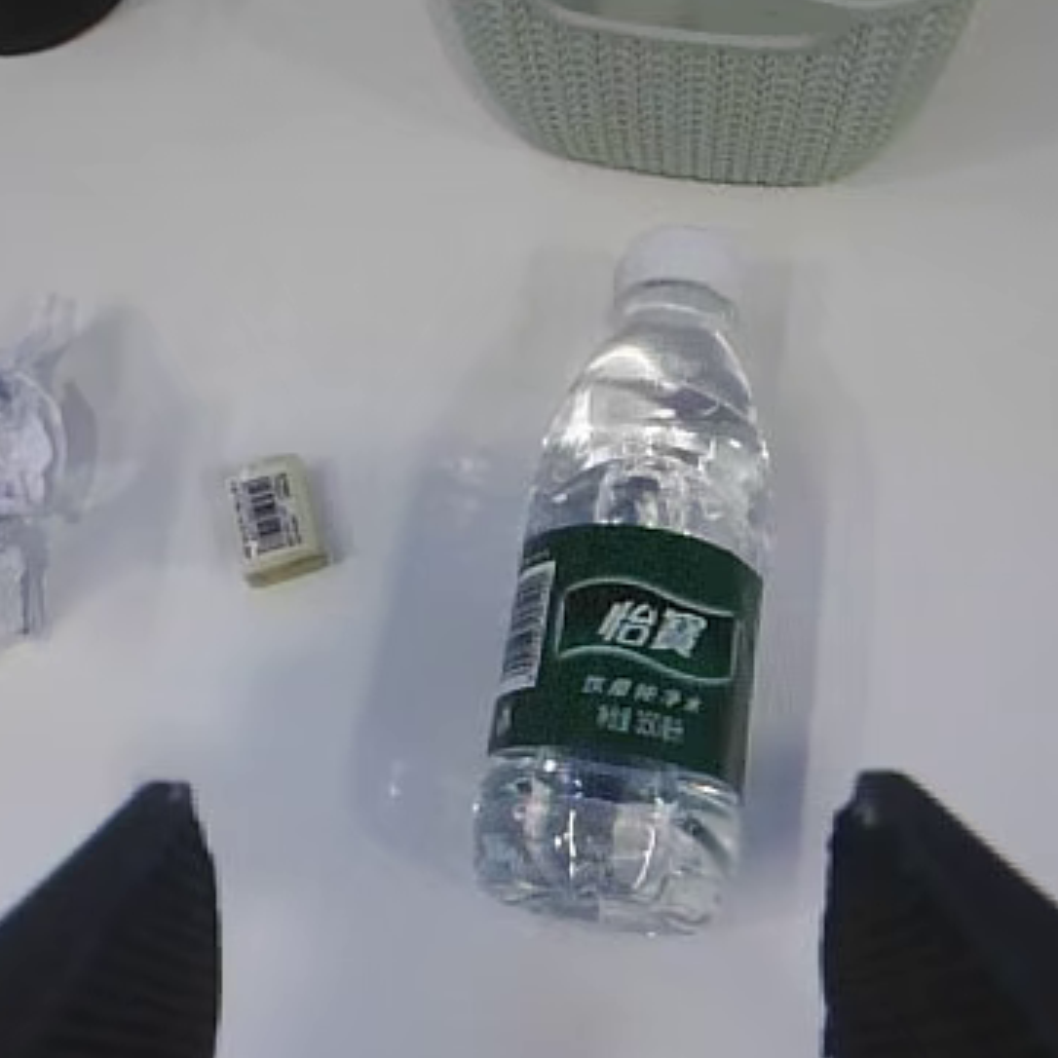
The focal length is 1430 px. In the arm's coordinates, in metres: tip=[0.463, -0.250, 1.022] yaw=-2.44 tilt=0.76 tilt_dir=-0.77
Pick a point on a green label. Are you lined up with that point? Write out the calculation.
Green label: pixel (635, 606)
Where the gripper would land if lowered straight down: (585, 937)
Gap right in the image ≈ 0.015 m
Gap up in the image ≈ 0.069 m
Image right, in the arm's axes = (cos(yaw), sin(yaw)) = (cos(-2.44), sin(-2.44)) = (-0.764, -0.645)
Image up, in the arm's axes = (-sin(yaw), cos(yaw)) = (0.645, -0.764)
Move = gap right × image right + gap up × image up = 0.015 × (-0.764, -0.645) + 0.069 × (0.645, -0.764) = (0.033, -0.062) m
New position = tip + move = (0.463, -0.250) + (0.033, -0.062) = (0.496, -0.312) m
Distance to move = √(0.033² + (-0.062)²) = 0.070 m
Lined up (within 0.02 m)? 0.070 ≥ 0.02, so no
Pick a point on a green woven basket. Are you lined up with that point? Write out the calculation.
Green woven basket: pixel (708, 33)
Where the gripper would land if lowered straight down: (585, 937)
Gap right in the image ≈ 0.039 m
Gap up in the image ≈ 0.212 m
Image right, in the arm's axes = (cos(yaw), sin(yaw)) = (cos(-2.44), sin(-2.44)) = (-0.764, -0.645)
Image up, in the arm's axes = (-sin(yaw), cos(yaw)) = (0.645, -0.764)
Move = gap right × image right + gap up × image up = 0.039 × (-0.764, -0.645) + 0.212 × (0.645, -0.764) = (0.107, -0.187) m
New position = tip + move = (0.463, -0.250) + (0.107, -0.187) = (0.570, -0.437) m
Distance to move = √(0.107² + (-0.187)²) = 0.215 m
Lined up (within 0.02 m)? 0.215 ≥ 0.02, so no
